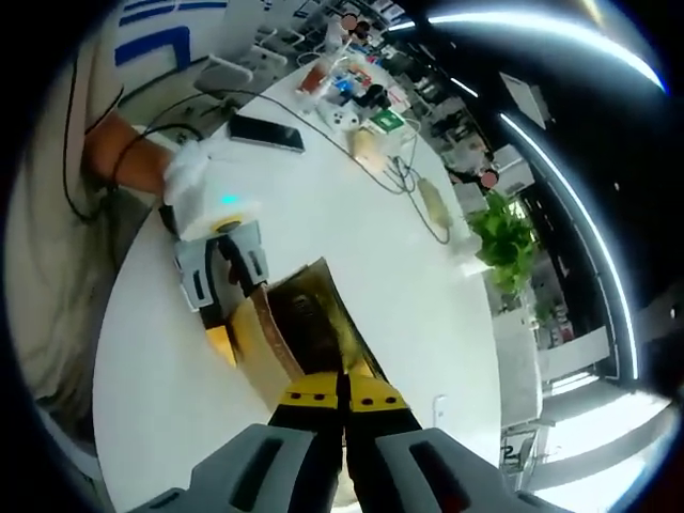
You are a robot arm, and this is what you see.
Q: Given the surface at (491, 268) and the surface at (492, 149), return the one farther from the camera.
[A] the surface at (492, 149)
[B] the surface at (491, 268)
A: [A]
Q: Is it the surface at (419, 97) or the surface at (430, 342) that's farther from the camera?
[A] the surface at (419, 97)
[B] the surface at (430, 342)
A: [A]
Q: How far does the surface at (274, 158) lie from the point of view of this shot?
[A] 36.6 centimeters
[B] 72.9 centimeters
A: [A]
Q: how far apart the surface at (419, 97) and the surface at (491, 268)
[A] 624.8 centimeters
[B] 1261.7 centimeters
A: [A]
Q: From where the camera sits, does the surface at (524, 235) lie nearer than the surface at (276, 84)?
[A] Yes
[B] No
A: [B]
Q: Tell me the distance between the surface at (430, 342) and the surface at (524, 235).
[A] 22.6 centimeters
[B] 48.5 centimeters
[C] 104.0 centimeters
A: [B]
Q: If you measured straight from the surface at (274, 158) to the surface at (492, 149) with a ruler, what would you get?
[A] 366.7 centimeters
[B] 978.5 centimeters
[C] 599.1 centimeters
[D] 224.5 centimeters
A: [C]
